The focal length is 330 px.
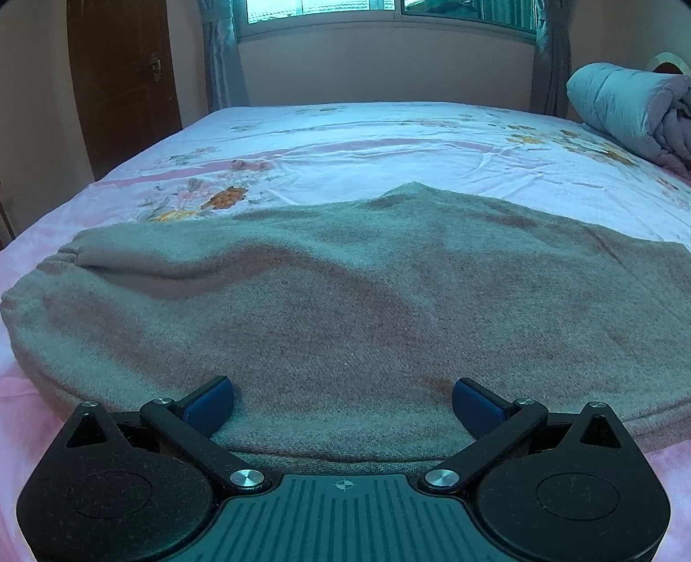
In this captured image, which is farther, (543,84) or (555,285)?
(543,84)

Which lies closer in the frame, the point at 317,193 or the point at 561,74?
the point at 317,193

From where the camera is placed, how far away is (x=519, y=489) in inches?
1.99

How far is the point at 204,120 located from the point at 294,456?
3.753 ft

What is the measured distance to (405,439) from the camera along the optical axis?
11.6cm

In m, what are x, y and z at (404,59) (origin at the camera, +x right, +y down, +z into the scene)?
(0.290, -1.109, 1.380)

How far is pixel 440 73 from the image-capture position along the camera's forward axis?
4.612 feet

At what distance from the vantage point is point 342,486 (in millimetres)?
59

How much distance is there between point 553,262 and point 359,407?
163 millimetres

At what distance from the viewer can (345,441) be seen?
116mm

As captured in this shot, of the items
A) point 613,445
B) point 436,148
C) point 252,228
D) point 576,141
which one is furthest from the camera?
point 576,141

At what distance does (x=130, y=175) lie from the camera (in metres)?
0.51

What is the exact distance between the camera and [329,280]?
182 mm

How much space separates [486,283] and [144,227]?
0.865 ft

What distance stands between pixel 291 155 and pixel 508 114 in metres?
0.87

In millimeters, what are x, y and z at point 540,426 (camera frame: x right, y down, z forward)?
(56, 41, 77)

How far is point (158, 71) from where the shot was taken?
138.0cm

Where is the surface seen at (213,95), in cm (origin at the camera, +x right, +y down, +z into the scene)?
(-63.5, -91.5, 136.2)

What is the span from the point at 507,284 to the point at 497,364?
0.194ft

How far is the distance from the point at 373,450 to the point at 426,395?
34 mm

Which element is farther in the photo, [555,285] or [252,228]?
[252,228]

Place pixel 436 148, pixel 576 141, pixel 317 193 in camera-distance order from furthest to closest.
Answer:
1. pixel 576 141
2. pixel 436 148
3. pixel 317 193

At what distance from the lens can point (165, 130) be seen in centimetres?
158.6
